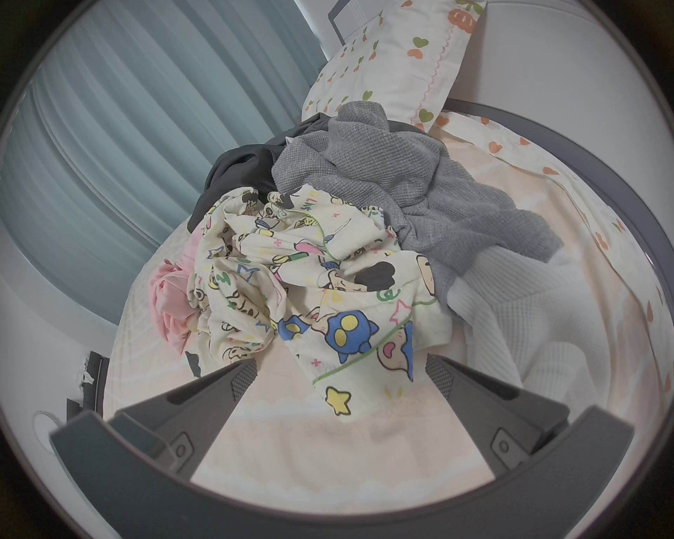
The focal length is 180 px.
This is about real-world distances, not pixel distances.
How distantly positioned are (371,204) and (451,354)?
0.145 m

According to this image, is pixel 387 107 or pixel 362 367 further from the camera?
pixel 387 107

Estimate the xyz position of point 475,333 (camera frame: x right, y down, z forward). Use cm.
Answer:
(9.2, 4.2, 9.8)

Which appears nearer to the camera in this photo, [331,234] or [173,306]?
[331,234]

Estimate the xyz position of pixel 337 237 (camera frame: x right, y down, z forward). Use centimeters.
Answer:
(0.1, -2.5, 13.8)

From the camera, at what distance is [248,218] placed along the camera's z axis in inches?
7.23

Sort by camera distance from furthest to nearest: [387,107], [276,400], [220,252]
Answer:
[387,107] → [220,252] → [276,400]

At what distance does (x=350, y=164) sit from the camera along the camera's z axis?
17.2 cm

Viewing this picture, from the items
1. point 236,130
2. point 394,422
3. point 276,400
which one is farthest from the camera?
point 236,130

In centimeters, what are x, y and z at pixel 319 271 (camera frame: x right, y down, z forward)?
(-1.3, 0.1, 14.6)

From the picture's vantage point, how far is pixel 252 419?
0.134 m

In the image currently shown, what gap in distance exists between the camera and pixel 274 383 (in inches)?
5.85

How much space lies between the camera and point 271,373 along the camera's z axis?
15.5 cm

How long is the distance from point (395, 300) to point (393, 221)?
0.072m

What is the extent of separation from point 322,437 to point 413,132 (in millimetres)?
294

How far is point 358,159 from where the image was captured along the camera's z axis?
6.55 inches

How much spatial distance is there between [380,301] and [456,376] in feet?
0.281

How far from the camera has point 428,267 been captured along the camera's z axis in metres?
0.138

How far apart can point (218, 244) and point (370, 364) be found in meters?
0.193

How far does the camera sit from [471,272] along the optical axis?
0.107 m

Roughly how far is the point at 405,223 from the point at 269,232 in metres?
0.127

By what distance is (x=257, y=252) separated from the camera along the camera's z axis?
0.519 ft
